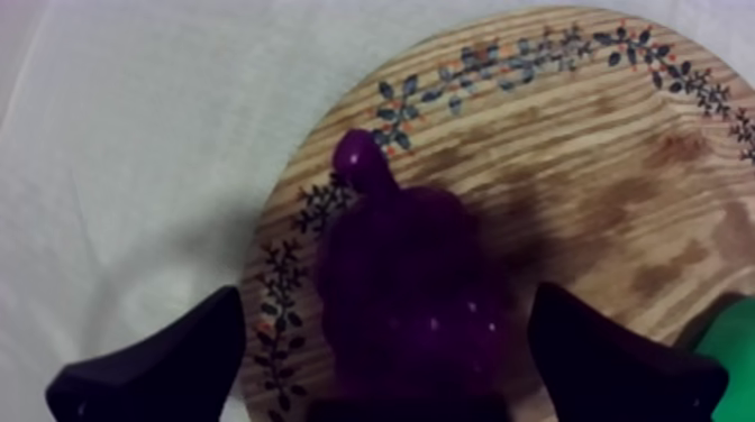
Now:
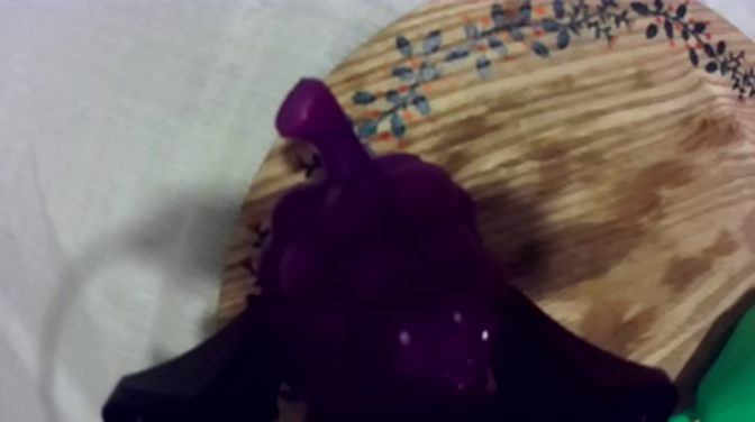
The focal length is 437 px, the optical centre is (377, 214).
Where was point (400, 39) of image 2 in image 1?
[382, 84]
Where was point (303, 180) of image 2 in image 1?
[305, 207]
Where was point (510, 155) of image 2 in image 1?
[482, 180]
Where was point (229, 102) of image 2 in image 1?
[243, 140]
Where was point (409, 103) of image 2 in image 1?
[392, 140]
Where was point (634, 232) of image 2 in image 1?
[601, 245]
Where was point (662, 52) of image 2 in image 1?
[624, 78]
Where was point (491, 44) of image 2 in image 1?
[462, 84]
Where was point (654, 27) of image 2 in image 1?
[617, 55]
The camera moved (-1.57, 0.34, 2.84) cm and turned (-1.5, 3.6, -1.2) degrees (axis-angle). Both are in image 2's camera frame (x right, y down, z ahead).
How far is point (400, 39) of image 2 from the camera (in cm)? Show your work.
In image 1: (382, 84)
Lens distortion: too large to triangulate
Depth by eye ≈ 14.7 cm
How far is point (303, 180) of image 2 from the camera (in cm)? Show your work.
In image 1: (305, 207)
Lens distortion: small
Corrected for the turn = (305, 207) rotated by (1.5, -3.6, 1.2) degrees = (277, 194)
Shift in x = 277 - 303 = -26 px
Pixels from centre = 277 - 377 = -100 px
Depth = (focal length * move right - pixels from centre * move ahead) / shift = (437 * (-1.57) - (-100) * 2.84) / (-26) = (-686.09 - (-284)) / (-26) = -402.09 / (-26) = 15.5 cm
